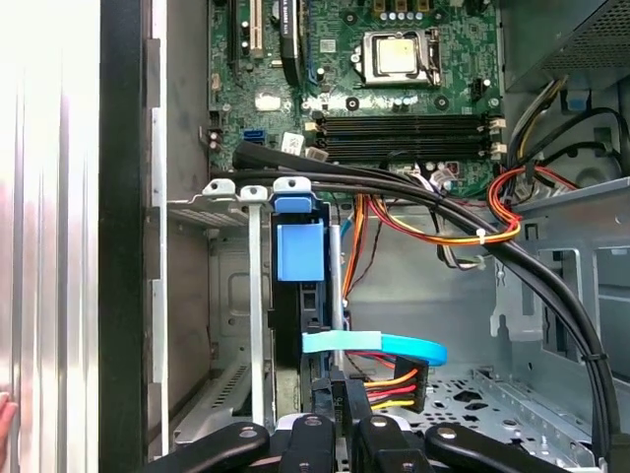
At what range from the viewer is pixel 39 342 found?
1.101 feet

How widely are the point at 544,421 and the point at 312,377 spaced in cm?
14.2

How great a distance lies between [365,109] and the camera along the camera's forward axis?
1.070ft

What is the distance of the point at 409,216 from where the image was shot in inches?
13.33

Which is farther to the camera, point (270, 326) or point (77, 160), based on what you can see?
point (77, 160)

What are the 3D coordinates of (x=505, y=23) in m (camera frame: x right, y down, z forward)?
(0.164, -0.187, 0.332)

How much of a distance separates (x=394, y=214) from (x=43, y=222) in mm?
309

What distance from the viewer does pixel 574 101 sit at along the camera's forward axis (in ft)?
1.096

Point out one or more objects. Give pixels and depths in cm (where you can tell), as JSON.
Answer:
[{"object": "coloured power plug", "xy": [394, 379]}, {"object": "light-blue data cable", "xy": [379, 345]}, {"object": "disk", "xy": [316, 316], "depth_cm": 18.4}]

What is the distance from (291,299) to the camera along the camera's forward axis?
18.4 cm

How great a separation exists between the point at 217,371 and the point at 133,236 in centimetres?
19.2

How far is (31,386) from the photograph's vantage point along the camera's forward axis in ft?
1.095

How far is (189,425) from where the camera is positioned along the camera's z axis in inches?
7.72

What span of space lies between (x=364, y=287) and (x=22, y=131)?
0.335m

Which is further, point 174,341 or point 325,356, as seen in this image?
point 174,341

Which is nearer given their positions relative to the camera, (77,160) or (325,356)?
(325,356)

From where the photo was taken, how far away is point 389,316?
335 millimetres

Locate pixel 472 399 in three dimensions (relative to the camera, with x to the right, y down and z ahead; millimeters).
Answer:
(113, 114, 277)
